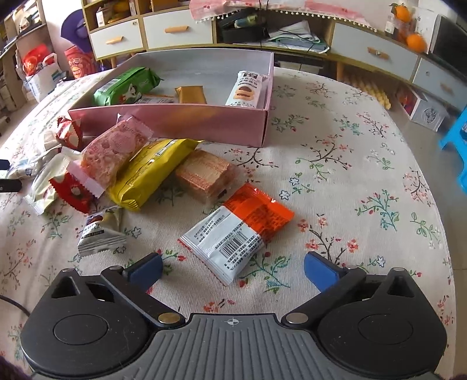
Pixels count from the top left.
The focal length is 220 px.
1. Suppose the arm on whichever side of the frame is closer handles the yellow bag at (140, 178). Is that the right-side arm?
No
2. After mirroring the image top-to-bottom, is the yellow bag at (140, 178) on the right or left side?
Left
